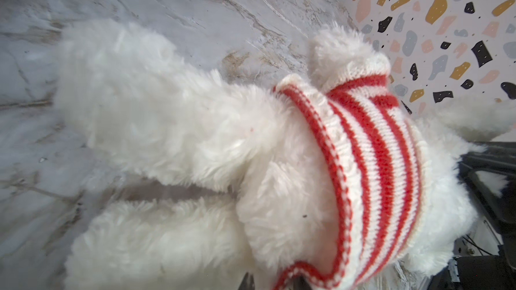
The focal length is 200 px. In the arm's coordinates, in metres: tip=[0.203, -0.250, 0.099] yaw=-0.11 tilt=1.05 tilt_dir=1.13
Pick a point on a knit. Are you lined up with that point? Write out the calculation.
Knit: pixel (369, 141)
Spot straight below the gripper: (272, 286)
Gap right in the picture ≈ 0.016 m
Gap up in the picture ≈ 0.051 m
Picture right, in the arm's axes = (cos(yaw), sin(yaw)) = (cos(-0.11), sin(-0.11)) = (0.994, -0.110)
Picture up, in the arm's axes = (-sin(yaw), cos(yaw)) = (0.110, 0.994)
Move = gap right × picture right + gap up × picture up = 0.016 × (0.994, -0.110) + 0.051 × (0.110, 0.994) = (0.022, 0.049) m
Goal = tip + move = (0.203, -0.250) + (0.022, 0.049) = (0.225, -0.201) m
Distance to move = √(0.022² + 0.049²) = 0.054 m
Lined up (within 0.02 m)? 0.054 ≥ 0.02, so no
